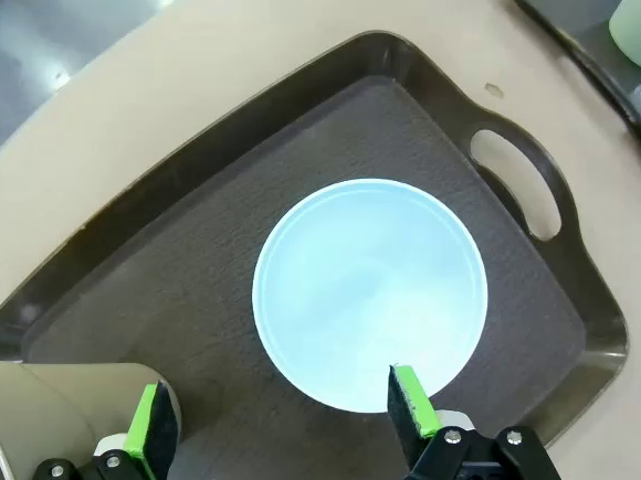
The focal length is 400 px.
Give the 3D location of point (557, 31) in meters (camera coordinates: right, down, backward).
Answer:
(0.195, -0.173, -0.258)

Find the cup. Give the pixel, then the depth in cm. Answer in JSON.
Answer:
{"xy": [34, 423], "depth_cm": 9.5}

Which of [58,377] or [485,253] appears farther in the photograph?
[485,253]

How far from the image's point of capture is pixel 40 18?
117.8 centimetres

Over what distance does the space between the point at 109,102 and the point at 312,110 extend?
0.165m

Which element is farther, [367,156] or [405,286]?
[367,156]

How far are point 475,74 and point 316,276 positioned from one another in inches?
8.04

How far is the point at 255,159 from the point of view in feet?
0.860

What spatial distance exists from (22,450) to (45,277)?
0.618 ft

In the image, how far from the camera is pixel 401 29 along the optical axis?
0.282m

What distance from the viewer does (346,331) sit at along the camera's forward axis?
0.187 meters

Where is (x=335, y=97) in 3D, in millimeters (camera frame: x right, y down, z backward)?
(11, -100, -270)

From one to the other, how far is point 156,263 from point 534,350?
0.258m

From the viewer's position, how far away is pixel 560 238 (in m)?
0.230

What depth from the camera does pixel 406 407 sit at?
4.41 inches

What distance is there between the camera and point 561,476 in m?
0.217

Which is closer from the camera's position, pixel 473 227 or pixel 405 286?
pixel 405 286

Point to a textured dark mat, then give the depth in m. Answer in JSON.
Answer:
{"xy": [190, 300], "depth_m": 0.246}

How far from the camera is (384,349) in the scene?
0.185 metres
